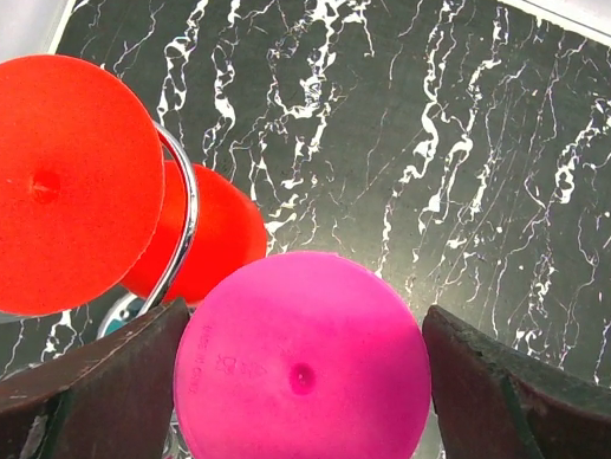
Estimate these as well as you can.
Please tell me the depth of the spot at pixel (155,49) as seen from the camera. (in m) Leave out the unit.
0.484
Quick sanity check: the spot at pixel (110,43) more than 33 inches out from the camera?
nope
